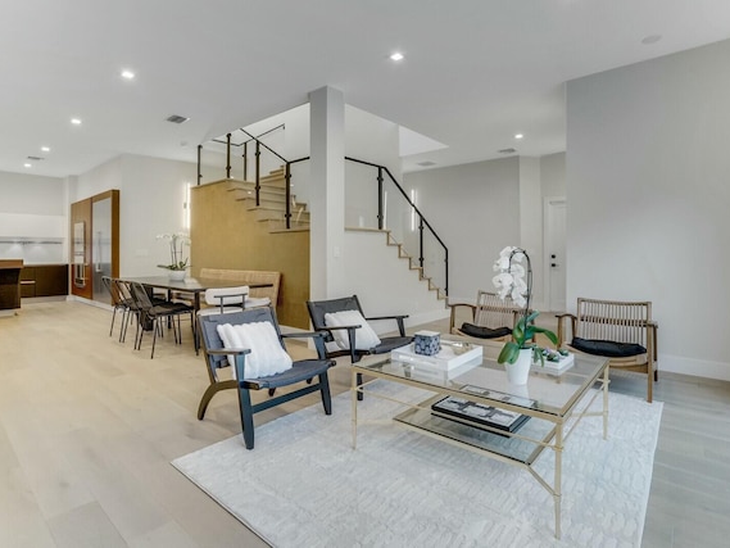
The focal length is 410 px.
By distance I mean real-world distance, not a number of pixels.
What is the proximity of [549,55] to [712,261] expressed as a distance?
2.40m

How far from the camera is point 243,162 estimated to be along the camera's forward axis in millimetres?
7753

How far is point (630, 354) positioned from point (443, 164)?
612cm

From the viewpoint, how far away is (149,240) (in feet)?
26.7

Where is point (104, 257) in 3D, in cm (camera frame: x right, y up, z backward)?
(-526, 34, -818)

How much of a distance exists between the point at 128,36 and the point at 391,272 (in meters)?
4.14

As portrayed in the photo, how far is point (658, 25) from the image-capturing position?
3384 mm

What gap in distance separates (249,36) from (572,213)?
3.66 metres

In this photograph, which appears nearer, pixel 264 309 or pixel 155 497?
pixel 155 497

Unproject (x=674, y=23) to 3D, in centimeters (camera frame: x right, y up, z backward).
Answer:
(249, 202, -337)

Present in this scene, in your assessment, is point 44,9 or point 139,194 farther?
point 139,194

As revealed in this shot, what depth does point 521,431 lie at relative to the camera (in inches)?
90.6

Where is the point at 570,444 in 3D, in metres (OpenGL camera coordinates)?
(1.25, -1.04, -2.53)

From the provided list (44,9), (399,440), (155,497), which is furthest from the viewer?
(44,9)

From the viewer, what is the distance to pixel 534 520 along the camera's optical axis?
5.96ft

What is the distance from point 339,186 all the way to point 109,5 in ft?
8.29

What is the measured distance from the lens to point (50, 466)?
225 centimetres

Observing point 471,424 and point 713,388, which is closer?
point 471,424

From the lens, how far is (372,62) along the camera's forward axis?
4.02 m

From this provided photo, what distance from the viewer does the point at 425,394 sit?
338 centimetres

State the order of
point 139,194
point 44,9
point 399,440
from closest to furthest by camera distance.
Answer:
point 399,440 < point 44,9 < point 139,194

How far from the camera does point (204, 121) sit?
19.4 feet

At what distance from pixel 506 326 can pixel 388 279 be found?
2.10m
